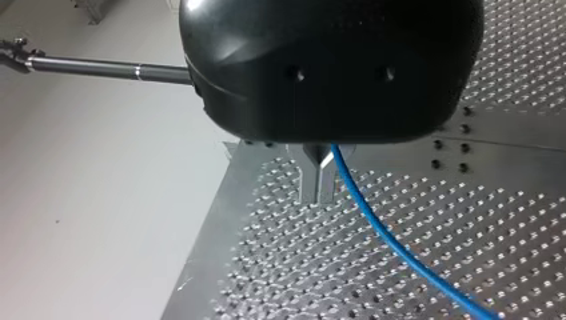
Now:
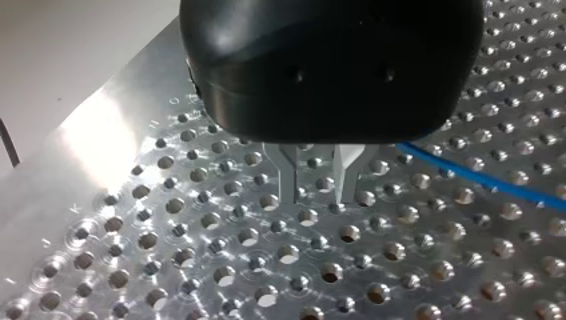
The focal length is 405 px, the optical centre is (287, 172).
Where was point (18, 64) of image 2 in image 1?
out of view
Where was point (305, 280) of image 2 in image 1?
out of view
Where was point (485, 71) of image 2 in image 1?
out of view
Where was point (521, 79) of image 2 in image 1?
out of view
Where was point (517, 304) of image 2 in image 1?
out of view
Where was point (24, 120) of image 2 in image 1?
out of view
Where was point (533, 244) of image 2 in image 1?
out of view
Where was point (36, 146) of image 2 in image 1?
out of view
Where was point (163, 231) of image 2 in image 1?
out of view
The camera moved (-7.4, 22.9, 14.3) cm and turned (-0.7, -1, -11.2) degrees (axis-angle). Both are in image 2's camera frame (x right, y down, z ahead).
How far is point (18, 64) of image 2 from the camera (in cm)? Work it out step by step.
Match in image 1: out of view, so can't triangulate
Estimated depth ≈ 27.3 cm
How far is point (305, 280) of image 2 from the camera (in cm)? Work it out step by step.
Match in image 1: out of view, so can't triangulate
Estimated depth ≈ 16.9 cm
